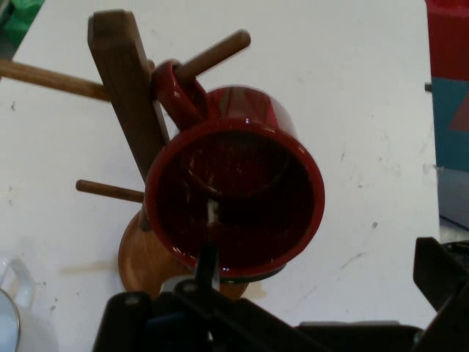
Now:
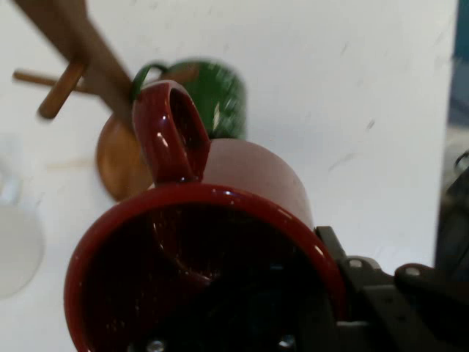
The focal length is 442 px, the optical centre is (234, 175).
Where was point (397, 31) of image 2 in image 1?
[386, 142]
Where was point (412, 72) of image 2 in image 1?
[404, 177]
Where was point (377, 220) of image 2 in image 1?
[394, 315]
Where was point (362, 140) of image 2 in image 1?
[369, 238]
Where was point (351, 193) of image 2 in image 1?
[366, 289]
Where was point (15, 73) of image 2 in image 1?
[77, 185]
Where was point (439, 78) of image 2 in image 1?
[428, 183]
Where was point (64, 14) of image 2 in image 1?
[156, 139]
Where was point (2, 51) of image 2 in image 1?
[15, 156]
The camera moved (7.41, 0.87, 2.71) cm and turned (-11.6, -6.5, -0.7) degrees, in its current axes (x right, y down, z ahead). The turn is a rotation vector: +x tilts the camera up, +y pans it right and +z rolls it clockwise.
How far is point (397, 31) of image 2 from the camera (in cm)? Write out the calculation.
In image 1: (386, 142)
Lens distortion: small
Corrected for the turn = (386, 142) rotated by (11.6, 6.5, 0.7) degrees = (453, 48)
Disparity in x = 453 - 397 = 56 px
Pixels from centre = 453 - 234 = 219 px
Depth = (focal length * move right - pixels from centre * move ahead) / disparity = (442 * 7.41 - 219 * 2.71) / 56 = (3275.22 - 593.49) / 56 = 2681.73 / 56 = 47.9 cm
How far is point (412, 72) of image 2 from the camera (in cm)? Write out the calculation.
In image 1: (404, 177)
Lens distortion: small
Corrected for the turn = (404, 177) rotated by (11.6, 6.5, 0.7) degrees = (469, 87)
Disparity in x = 469 - 412 = 57 px
Pixels from centre = 469 - 234 = 235 px
Depth = (focal length * move right - pixels from centre * move ahead) / disparity = (442 * 7.41 - 235 * 2.71) / 57 = (3275.22 - 636.85) / 57 = 2638.37 / 57 = 46.3 cm
